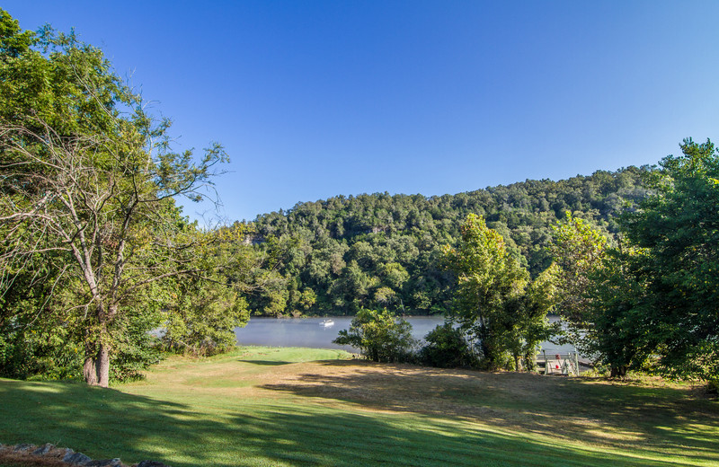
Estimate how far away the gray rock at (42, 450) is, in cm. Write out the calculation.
Edges: (34, 455), (53, 444)
Physical size ~ 24.4 cm
Apparent size = sqrt((53 - 34)**2 + (455 - 444)**2) = 22 px
Focal length ~ 370 px
Depth = focal length * physical size / apparent size = 370 * 24.4 / 22 = 410.4 cm
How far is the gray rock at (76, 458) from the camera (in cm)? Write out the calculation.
Edges: (62, 459), (91, 459)
Physical size ~ 31.9 cm
Apparent size = 91 - 62 = 29 px
Depth = focal length * physical size / apparent size = 370 * 31.9 / 29 = 407.0 cm
